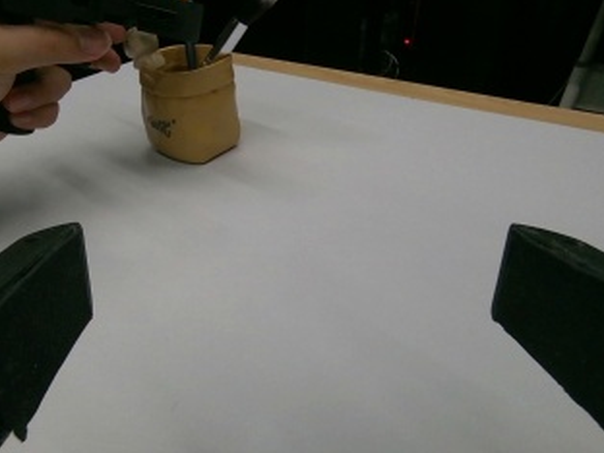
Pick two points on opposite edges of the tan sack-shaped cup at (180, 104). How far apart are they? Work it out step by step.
Physical size ≈ 7.6 cm
Opposite edges: (141, 109), (234, 99)
Size in pixels = √((234 − 141)² + (109 − 99)²) = 94 px
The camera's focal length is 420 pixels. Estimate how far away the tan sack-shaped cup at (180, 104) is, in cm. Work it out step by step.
Distance = focal length × physical size / size in pixels = 420 × 7.6 / 94 = 34.0 cm
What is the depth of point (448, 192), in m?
0.29
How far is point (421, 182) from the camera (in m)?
0.30
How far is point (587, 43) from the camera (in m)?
1.28
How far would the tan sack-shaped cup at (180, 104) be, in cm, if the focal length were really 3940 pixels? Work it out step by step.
Distance = focal length × physical size / size in pixels = 3940 × 7.6 / 94 = 318.6 cm
